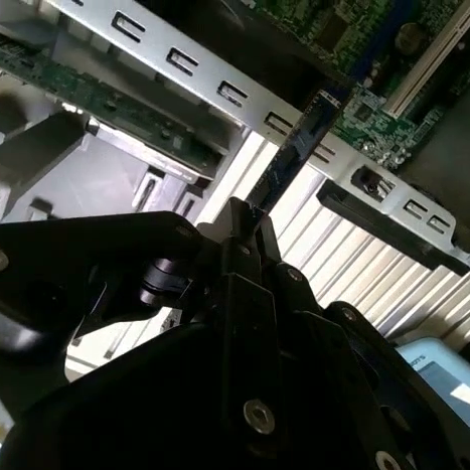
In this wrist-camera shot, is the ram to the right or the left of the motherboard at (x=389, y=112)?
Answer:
left
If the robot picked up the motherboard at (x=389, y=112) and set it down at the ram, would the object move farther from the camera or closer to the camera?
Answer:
closer
